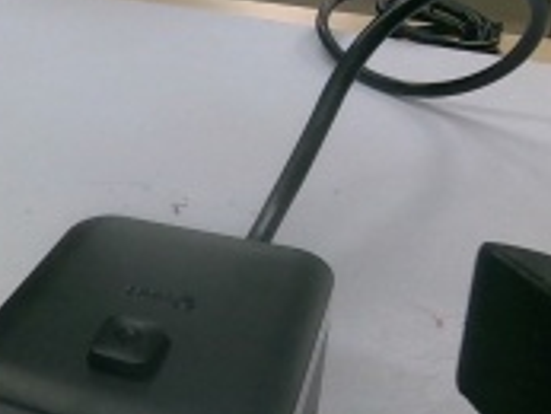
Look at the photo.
(1) Tell me which of the adapter at <151, 377> and the spot at pixel <179, 42> is more distant from the lens.
Solution: the spot at pixel <179, 42>
(2) Which is the closer of the two, the spot at pixel <14, 179> or the spot at pixel <227, 310>?
Solution: the spot at pixel <227, 310>
(3) Of the spot at pixel <68, 58> and the spot at pixel <221, 297>, which sits deeper in the scene?
Solution: the spot at pixel <68, 58>
(4) How far away from the viewer does the spot at pixel <527, 377> sit in inches?
Solution: 3.7 inches
(5) the camera and the spot at pixel <52, 39> less than 10 inches apart?
Solution: nope
(6) Find the distance between the adapter at <151, 377> and the spot at pixel <527, 377>. [inches]
Solution: 2.2 inches
(7) what is distance between the spot at pixel <68, 58> and the spot at pixel <52, 39>
[inches]
Solution: 1.5 inches
